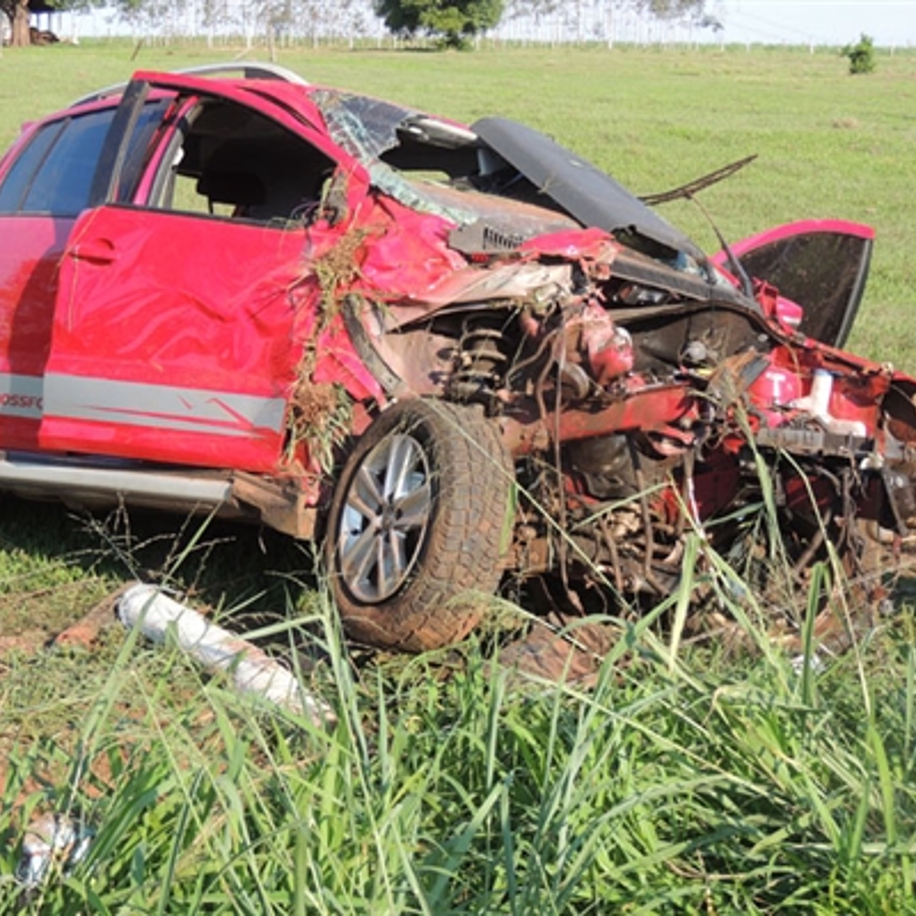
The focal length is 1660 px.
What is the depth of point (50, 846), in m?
3.16
